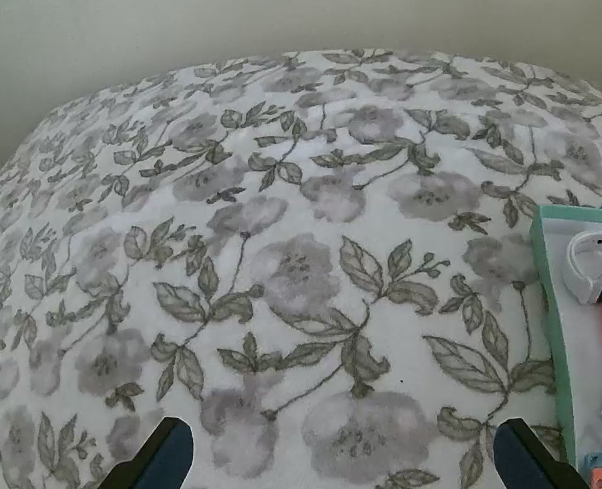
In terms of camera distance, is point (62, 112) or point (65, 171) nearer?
point (65, 171)

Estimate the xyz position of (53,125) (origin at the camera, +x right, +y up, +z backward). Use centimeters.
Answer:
(-49.3, 25.9, -63.4)

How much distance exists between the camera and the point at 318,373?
231 mm

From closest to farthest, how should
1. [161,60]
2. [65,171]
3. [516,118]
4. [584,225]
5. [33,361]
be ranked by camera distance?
[584,225] < [33,361] < [516,118] < [65,171] < [161,60]

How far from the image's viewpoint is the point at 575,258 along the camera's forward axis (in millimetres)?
217

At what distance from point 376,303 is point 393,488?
12.0 cm

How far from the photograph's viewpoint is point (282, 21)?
0.519 metres

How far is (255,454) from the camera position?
20.7cm

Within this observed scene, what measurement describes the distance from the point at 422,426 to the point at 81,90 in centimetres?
85.4

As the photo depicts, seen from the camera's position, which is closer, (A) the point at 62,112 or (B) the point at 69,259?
(B) the point at 69,259

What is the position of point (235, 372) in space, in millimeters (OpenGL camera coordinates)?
(-45, -83, -243)

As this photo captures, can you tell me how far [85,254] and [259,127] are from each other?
225 mm

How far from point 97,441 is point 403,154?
34.7 cm

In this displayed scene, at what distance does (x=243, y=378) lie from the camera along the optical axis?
0.785ft

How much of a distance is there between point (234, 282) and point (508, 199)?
230 millimetres

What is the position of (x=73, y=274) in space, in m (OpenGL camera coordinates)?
(-0.230, -0.020, -0.341)

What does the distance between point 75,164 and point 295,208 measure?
374mm

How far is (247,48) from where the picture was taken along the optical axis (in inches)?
22.18

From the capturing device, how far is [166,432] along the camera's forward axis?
0.092 meters

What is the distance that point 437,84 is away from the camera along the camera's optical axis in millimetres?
408

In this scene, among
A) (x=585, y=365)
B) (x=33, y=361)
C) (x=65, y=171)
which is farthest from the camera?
(x=65, y=171)

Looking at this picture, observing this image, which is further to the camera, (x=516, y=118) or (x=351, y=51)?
(x=351, y=51)

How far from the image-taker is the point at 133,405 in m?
0.243
